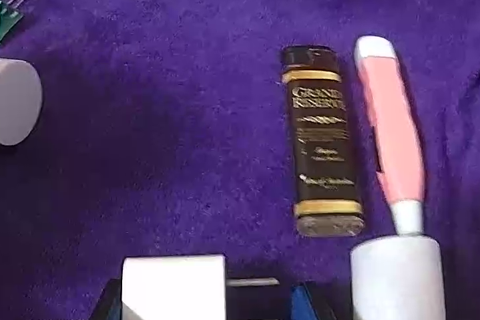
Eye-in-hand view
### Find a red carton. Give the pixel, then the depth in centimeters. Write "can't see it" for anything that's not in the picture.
can't see it

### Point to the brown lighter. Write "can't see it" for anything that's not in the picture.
x=322, y=139

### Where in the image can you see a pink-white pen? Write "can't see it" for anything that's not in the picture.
x=392, y=126

